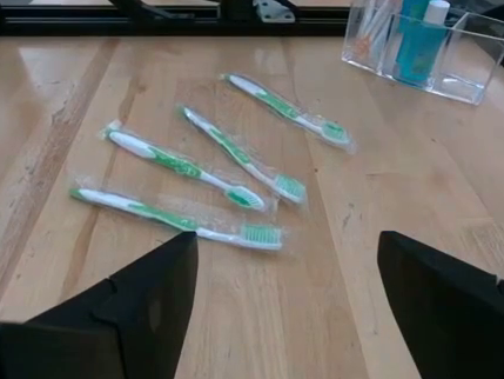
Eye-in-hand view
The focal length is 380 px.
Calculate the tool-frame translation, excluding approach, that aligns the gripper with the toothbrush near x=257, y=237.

0.6 cm to the left / 8.4 cm down.

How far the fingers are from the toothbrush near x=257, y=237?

Approx. 17.8 cm.

